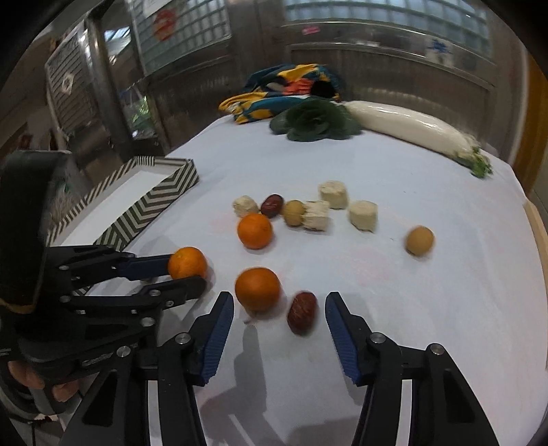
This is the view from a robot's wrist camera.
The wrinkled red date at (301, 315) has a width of 1.8 cm.
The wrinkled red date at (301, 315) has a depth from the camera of 13.1 cm.
